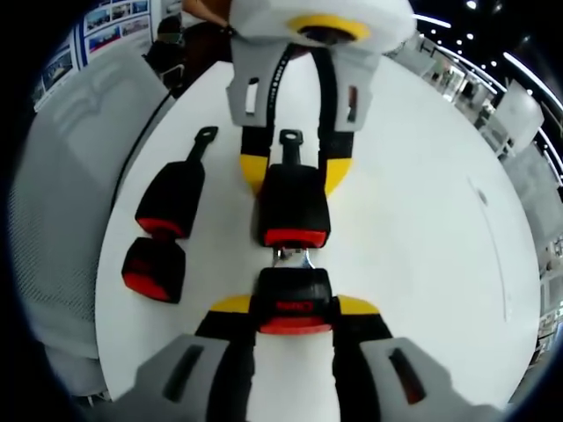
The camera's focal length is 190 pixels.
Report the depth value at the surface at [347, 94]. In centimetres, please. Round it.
approximately 10 centimetres
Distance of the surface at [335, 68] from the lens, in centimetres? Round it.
approximately 9 centimetres
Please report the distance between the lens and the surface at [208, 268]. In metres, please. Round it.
approximately 0.13 metres
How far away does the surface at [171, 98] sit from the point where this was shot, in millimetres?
approximately 263 millimetres
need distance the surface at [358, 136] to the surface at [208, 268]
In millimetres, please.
approximately 243 millimetres
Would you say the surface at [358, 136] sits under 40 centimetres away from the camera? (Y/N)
Y
